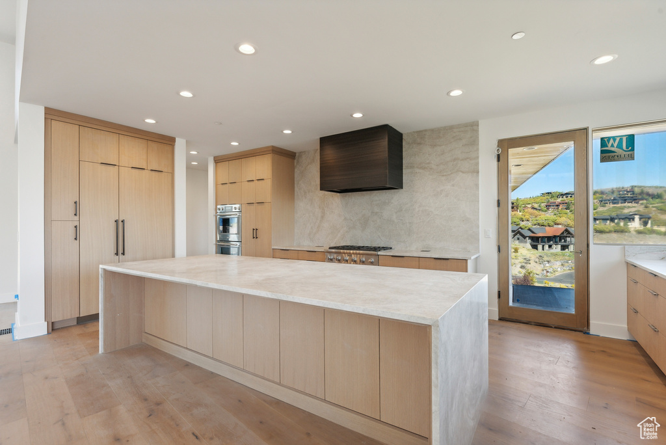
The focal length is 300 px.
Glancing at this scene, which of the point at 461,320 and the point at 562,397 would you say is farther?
the point at 562,397

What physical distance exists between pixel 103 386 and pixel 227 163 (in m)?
4.26

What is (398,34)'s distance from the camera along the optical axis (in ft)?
6.59

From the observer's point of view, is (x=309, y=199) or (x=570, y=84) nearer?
(x=570, y=84)

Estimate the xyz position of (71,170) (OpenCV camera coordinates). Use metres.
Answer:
(-3.06, -0.61, 3.50)

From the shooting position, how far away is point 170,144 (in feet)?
14.7

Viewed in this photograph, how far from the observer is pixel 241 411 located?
1820 mm

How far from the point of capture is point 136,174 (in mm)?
4098

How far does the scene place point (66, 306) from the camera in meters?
3.44

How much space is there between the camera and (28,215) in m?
3.17

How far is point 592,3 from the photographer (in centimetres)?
174

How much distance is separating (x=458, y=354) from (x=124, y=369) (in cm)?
253

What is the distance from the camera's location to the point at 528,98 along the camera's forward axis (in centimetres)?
309

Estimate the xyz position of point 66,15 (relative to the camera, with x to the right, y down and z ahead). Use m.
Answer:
(-1.63, -1.27, 1.83)

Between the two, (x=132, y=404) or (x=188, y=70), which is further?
(x=188, y=70)

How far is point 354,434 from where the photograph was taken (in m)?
1.62

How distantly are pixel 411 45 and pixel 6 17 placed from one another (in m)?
5.24

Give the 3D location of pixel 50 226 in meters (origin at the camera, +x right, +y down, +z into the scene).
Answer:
(-3.15, 0.04, 3.34)

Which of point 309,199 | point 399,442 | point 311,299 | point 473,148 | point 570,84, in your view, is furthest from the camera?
point 309,199

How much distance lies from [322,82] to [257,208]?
303 centimetres

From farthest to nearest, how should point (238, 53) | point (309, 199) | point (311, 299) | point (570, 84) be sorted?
1. point (309, 199)
2. point (570, 84)
3. point (238, 53)
4. point (311, 299)

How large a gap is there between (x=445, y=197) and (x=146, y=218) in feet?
13.5

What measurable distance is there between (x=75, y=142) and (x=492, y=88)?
4612 millimetres
